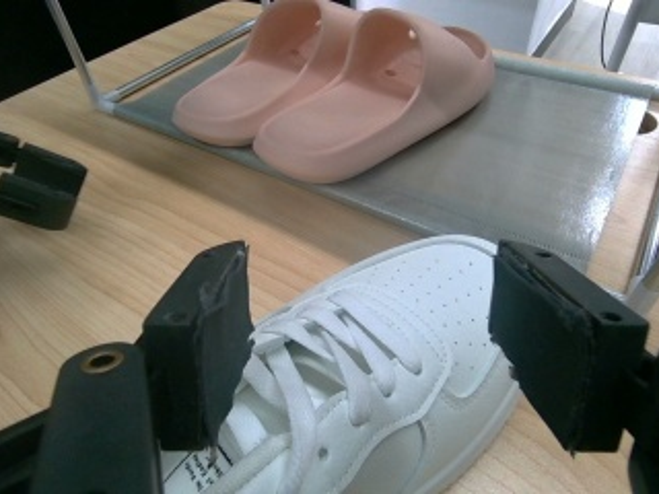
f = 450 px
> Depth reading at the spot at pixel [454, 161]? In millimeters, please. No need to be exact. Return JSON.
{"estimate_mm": 344}
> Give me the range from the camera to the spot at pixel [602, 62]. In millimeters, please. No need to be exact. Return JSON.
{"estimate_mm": 1744}
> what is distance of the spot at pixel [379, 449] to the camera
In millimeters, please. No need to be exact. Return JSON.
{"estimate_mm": 135}
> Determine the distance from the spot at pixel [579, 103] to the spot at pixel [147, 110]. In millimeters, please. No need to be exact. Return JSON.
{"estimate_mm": 398}
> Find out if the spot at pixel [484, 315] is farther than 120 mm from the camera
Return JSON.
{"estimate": true}
